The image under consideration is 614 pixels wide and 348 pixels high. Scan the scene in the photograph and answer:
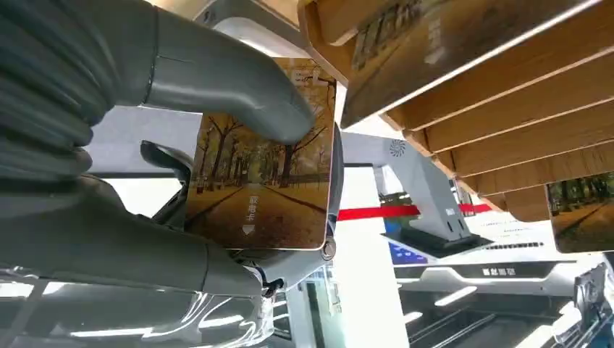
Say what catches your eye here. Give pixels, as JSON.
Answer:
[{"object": "autumn-tree card", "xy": [262, 175]}]

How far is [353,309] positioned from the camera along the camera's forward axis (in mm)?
3346

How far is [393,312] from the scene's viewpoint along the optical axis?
3.700 m

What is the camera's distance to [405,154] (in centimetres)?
148.7

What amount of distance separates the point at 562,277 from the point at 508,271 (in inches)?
38.04

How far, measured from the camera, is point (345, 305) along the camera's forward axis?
3290 millimetres

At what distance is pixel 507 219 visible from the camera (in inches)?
264.28

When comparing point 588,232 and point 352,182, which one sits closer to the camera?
point 588,232

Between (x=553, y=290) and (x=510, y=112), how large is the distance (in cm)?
785.4

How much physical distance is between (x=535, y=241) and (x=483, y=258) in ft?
3.915

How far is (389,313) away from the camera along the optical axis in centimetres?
364.6

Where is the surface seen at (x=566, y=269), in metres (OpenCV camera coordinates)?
(4.879, 1.745, 5.845)

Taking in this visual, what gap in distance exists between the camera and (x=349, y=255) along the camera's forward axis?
350.8cm

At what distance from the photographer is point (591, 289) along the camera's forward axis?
3974 mm

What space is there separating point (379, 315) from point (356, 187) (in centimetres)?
149.9

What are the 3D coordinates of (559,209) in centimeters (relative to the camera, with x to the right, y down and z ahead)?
(11.2, 1.5, 13.8)

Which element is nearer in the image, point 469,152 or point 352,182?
point 469,152
